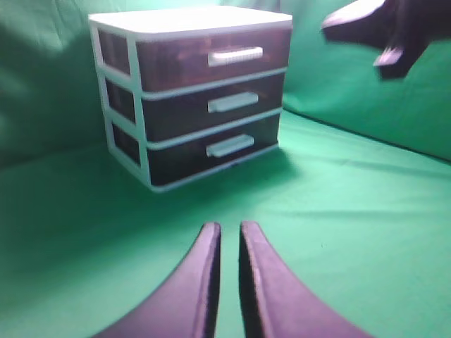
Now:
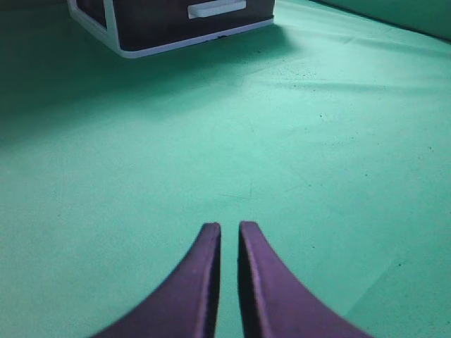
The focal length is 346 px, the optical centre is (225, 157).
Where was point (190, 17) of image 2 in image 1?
[208, 155]
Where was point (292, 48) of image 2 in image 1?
[294, 174]
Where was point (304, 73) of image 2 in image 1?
[307, 200]
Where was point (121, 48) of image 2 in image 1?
[151, 183]
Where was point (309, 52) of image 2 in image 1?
[309, 177]
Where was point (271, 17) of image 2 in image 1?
[276, 142]
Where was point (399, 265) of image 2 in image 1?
out of view
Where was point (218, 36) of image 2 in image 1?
[232, 165]
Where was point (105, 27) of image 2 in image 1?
[139, 165]
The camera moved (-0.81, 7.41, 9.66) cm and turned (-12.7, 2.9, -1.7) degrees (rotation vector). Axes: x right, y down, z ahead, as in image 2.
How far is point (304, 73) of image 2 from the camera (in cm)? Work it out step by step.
Same point in image 1: (307, 200)
Lens distortion: small
With the camera's turn undone = (307, 200) rotated by (12.7, -2.9, 1.7) degrees = (288, 125)
Parallax in y = 125 - 73 = 52 px
Pixels from centre = 125 - 157 = -32 px
Depth = (focal length · move down - pixels from centre · move ahead) / parallax = (346 · 7.41 - (-32) · 9.66) / 52 = (2563.86 - (-309.12)) / 52 = 2872.98 / 52 = 55.2 cm
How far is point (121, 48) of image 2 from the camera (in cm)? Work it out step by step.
Same point in image 1: (151, 183)
Lens distortion: small
With the camera's turn undone = (151, 183) rotated by (12.7, -2.9, 1.7) degrees = (132, 103)
Parallax in y = 103 - 48 = 55 px
Pixels from centre = 103 - 157 = -54 px
Depth = (focal length · move down - pixels from centre · move ahead) / parallax = (346 · 7.41 - (-54) · 9.66) / 55 = (2563.86 - (-521.64)) / 55 = 3085.5 / 55 = 56.1 cm
